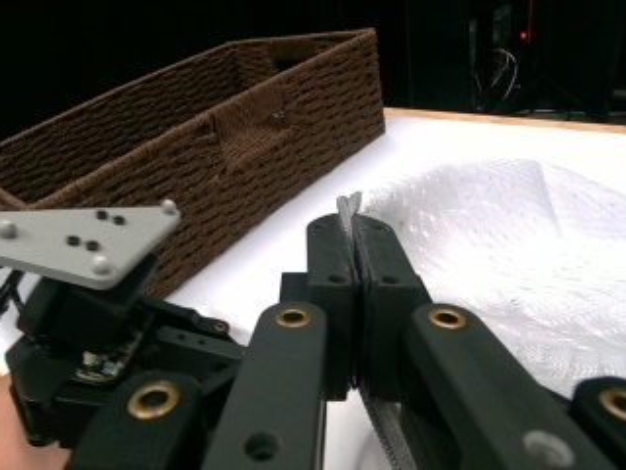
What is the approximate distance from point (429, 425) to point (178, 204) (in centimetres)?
31.0

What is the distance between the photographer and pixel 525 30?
5.595ft

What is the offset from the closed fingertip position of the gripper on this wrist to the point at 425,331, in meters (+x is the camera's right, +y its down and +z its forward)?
(0.011, 0.009, -0.044)

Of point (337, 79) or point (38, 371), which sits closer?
point (38, 371)

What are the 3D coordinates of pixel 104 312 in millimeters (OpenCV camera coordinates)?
(-83, 31, 167)

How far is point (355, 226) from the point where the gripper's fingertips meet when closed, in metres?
0.009

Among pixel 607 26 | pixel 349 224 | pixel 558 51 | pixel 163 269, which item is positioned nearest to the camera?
pixel 349 224

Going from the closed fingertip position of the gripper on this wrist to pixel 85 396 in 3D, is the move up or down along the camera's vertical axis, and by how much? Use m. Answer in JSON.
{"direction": "down", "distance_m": 0.055}

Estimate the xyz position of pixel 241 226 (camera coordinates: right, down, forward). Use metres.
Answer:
(-0.067, -0.008, 0.398)

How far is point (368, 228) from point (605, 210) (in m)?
0.21

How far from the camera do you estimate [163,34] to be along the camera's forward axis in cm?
111.6

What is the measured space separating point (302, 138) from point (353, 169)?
71 mm

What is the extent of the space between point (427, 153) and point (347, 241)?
1.222 feet

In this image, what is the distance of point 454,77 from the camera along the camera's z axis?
1.65m

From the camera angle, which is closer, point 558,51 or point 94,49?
point 94,49

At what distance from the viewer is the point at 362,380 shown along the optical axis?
0.292 feet

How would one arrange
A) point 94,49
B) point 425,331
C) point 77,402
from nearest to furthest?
point 425,331 < point 77,402 < point 94,49

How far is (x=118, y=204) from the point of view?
12.24 inches

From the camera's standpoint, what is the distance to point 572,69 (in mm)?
1527

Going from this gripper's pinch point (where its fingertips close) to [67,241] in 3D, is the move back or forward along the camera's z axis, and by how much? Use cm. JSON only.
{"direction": "forward", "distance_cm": 4.7}

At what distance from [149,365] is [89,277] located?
0.209ft

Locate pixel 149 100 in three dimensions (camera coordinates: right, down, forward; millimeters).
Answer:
(-216, -177, 558)

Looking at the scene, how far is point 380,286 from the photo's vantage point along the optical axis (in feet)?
0.26

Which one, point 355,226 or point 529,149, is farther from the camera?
point 529,149

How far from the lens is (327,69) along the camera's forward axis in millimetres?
420

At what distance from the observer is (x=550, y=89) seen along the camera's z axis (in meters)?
1.68
